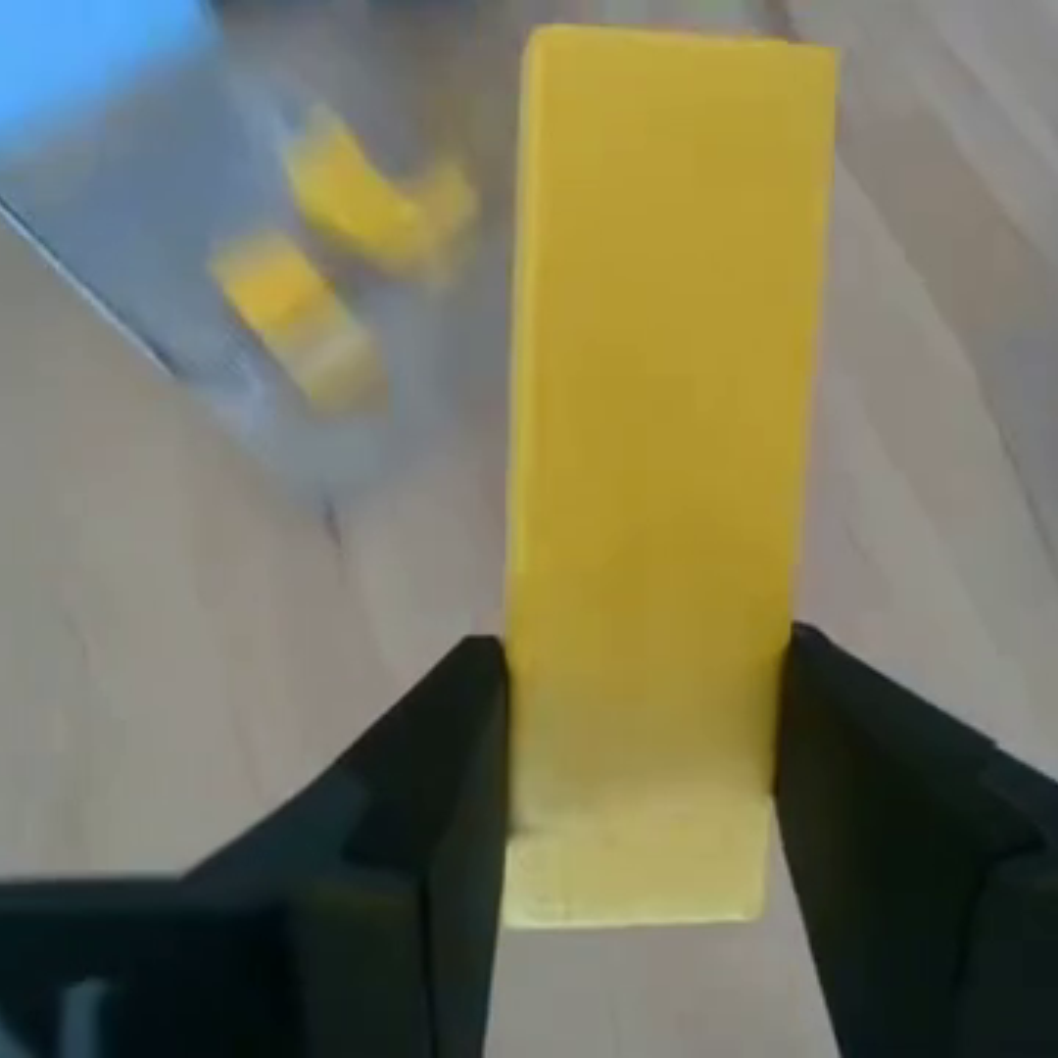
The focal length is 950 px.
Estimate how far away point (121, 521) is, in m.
0.312
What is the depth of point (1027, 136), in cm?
40.3
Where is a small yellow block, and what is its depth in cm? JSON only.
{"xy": [280, 295], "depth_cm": 35.3}
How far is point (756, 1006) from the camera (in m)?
0.254
